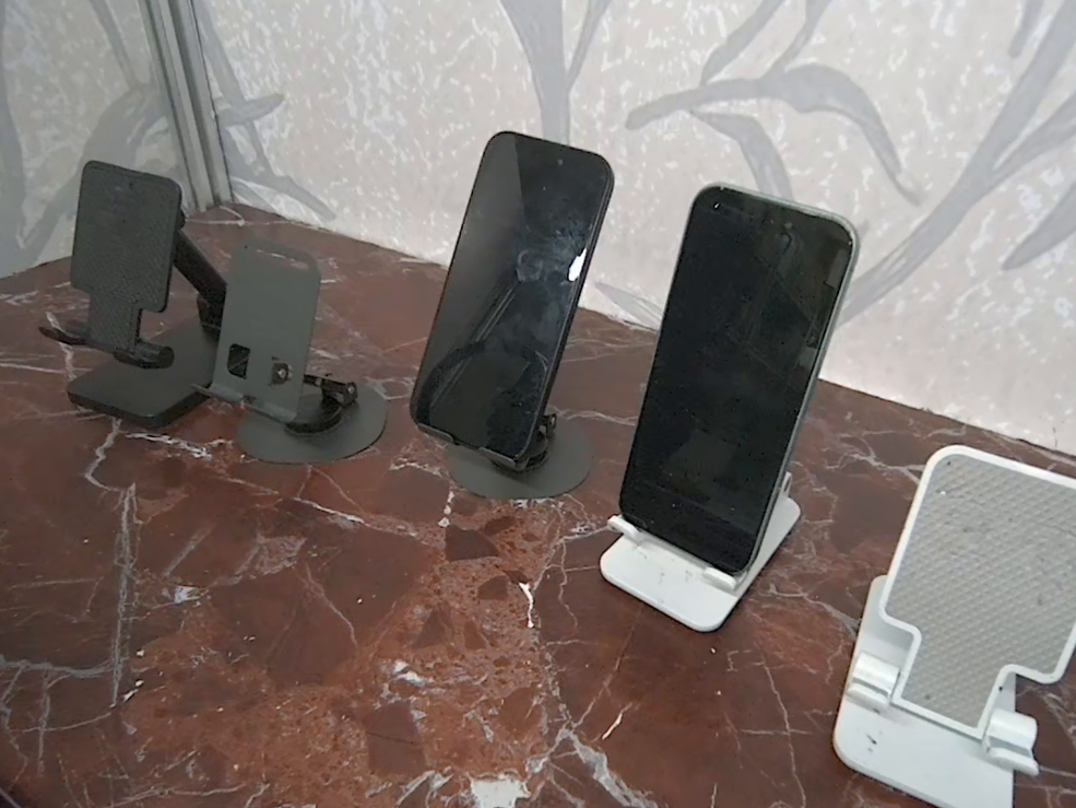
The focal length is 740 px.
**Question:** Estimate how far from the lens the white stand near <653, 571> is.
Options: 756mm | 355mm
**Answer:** 355mm

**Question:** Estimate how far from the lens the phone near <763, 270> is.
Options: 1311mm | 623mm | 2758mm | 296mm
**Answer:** 296mm

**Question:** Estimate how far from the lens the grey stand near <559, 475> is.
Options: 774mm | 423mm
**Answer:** 423mm

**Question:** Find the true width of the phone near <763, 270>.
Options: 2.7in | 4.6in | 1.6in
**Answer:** 2.7in

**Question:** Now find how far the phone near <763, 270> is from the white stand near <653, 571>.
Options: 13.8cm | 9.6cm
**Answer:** 13.8cm

